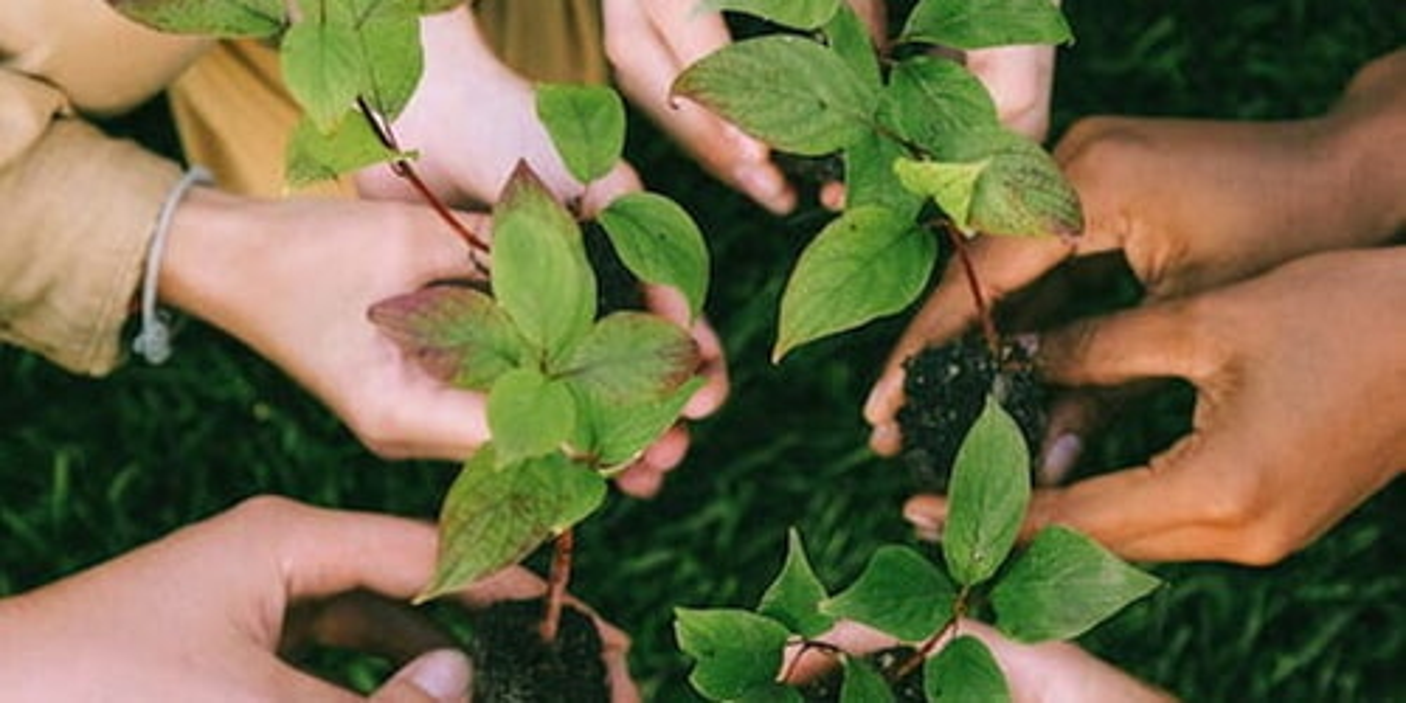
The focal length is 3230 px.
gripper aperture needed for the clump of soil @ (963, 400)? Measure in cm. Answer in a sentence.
That'd be about 4.8 cm.
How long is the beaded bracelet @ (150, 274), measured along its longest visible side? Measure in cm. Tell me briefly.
Roughly 6.7 cm at its longest.
